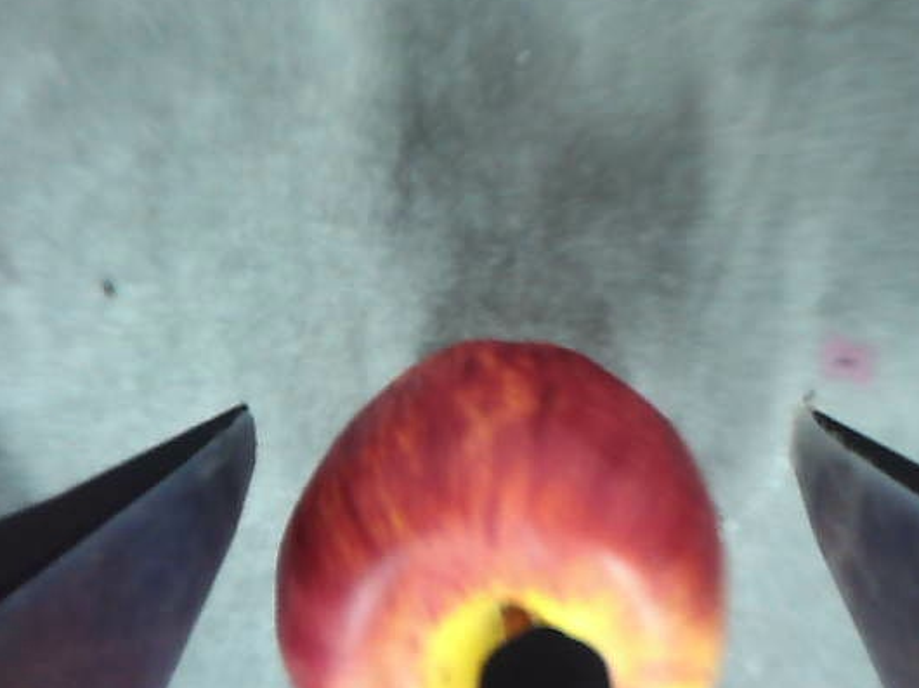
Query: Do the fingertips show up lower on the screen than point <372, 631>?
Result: no
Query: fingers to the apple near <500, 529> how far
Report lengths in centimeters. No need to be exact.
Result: 3 centimeters
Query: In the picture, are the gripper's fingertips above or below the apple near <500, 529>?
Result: above
